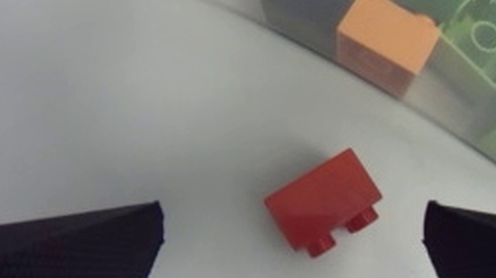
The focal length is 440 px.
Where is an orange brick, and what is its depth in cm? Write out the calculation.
Location: (388, 35)
Opposite edges: (343, 18), (422, 63)
Span in pixels = sqrt((422 - 343)^2 + (63 - 18)^2) = 91 px
Actual span ≈ 2.7 cm
Distance from the camera = focal length * actual span / span in pixels = 440 * 2.7 / 91 = 13.1 cm
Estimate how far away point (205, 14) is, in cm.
18.8
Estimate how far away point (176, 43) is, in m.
0.184
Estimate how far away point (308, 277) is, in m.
0.151
